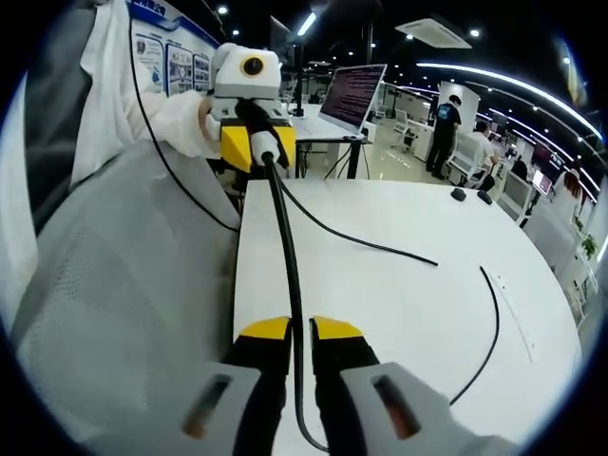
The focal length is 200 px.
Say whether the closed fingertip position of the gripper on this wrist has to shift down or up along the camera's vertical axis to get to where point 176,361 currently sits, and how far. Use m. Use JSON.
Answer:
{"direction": "down", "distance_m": 0.089}

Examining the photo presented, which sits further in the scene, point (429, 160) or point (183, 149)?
point (429, 160)

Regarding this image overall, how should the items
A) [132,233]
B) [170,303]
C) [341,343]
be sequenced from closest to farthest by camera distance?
[341,343] → [132,233] → [170,303]

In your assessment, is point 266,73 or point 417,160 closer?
point 266,73

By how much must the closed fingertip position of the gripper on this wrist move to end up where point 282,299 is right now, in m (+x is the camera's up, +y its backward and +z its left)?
(-0.044, -0.163, 0.036)

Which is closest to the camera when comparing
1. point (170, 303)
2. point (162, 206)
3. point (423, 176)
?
point (170, 303)

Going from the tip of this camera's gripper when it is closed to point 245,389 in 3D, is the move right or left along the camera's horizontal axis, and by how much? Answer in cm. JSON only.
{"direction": "left", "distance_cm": 2.2}

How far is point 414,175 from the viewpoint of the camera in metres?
2.814

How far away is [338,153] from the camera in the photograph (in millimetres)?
1985

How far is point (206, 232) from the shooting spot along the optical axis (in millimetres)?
308

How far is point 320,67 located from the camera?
13.705 ft

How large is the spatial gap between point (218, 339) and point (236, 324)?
0.037 meters

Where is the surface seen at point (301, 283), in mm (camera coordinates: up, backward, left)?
(-87, -315, 4)

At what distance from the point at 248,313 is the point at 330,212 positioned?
0.993 feet

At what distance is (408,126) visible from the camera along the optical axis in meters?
3.616

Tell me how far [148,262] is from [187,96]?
0.240m

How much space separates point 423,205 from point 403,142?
4.261 meters

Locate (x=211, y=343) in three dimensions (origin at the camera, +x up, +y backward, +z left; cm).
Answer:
(-15.7, -22.3, 12.8)

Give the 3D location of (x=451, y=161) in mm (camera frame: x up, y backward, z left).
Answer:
(960, -2131, -2067)

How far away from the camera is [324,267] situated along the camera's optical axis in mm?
343

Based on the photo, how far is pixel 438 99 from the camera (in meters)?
3.936

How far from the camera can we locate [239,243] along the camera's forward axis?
0.374 metres

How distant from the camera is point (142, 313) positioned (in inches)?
5.72

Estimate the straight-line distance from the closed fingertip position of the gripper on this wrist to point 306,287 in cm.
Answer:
18.7

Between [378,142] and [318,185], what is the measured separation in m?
4.479

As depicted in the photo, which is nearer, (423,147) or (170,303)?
(170,303)

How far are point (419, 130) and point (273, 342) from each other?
4.611m
